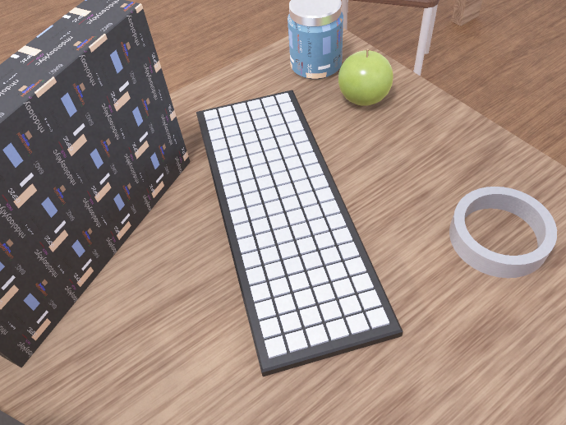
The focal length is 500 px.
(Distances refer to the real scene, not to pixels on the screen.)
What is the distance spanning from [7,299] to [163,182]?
208 mm

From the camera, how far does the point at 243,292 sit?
473mm

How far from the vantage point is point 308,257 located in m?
0.488

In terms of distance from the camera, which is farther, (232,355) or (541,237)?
(541,237)

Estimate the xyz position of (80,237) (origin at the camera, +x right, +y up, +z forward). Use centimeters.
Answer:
(-19.2, -2.4, 47.1)

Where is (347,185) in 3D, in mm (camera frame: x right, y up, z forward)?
(74, 31, 565)

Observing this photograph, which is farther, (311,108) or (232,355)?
(311,108)

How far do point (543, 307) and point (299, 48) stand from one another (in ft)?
1.377

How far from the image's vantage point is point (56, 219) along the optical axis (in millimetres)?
435

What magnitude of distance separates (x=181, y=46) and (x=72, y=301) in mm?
2149

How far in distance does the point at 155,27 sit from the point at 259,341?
2.434 metres

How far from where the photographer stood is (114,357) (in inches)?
17.93

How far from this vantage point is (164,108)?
525 mm

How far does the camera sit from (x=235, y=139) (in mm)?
600

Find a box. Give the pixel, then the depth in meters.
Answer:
(57, 170), 0.418 meters

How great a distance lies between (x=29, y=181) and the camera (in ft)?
1.298

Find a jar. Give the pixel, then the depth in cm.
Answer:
(315, 34), 62.8 cm

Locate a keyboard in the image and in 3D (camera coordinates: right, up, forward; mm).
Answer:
(292, 237), at (9, -25, 505)

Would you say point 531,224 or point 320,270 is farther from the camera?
point 531,224

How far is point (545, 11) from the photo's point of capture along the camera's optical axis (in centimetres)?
239.6
